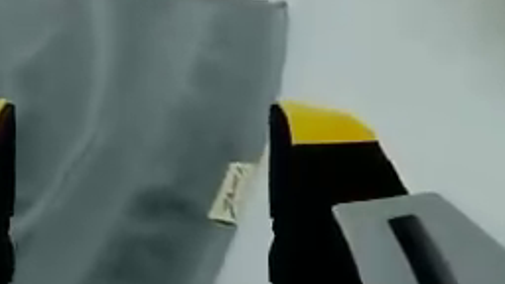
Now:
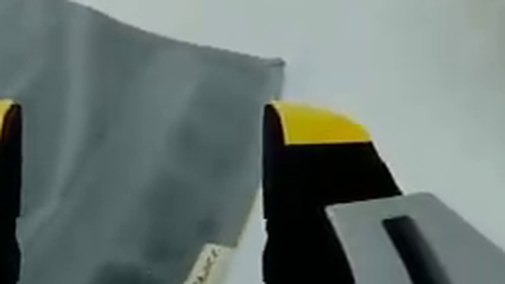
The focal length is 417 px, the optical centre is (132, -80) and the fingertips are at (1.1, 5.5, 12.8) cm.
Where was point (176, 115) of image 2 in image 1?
[194, 54]
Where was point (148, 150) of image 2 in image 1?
[172, 86]
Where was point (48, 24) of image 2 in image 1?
out of view
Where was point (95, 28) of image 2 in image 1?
out of view
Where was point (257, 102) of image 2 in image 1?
[265, 42]
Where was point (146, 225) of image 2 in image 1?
[176, 150]
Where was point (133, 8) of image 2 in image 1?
out of view
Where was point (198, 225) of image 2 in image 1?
[223, 147]
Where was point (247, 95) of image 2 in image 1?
[257, 33]
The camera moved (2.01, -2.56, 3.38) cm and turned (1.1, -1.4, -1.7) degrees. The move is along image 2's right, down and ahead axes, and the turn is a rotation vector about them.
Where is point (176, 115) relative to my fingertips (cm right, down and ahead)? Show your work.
Same point in image 1: (194, 54)
Lens distortion: too large to triangulate
Depth by eye ≈ 25.5 cm
Right of the camera ≈ 3.0 cm
Down from the camera ≈ 13.0 cm
Offset = (right, down, depth) - fingertips = (3.0, 13.0, 25.5) - (1.1, 5.5, 12.8) = (1.9, 7.5, 12.7) cm
If I closed now, would that point be between the fingertips? no
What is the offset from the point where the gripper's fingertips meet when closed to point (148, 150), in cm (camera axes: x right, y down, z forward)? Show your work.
Same point in image 1: (172, 86)
Lens distortion: too large to triangulate
Depth by eye ≈ 23.3 cm
Right of the camera ≈ 1.1 cm
Down from the camera ≈ 14.5 cm
Offset = (right, down, depth) - fingertips = (1.1, 14.5, 23.3) - (1.1, 5.5, 12.8) = (0.0, 9.0, 10.5) cm
If I closed now, would that point be between the fingertips? no
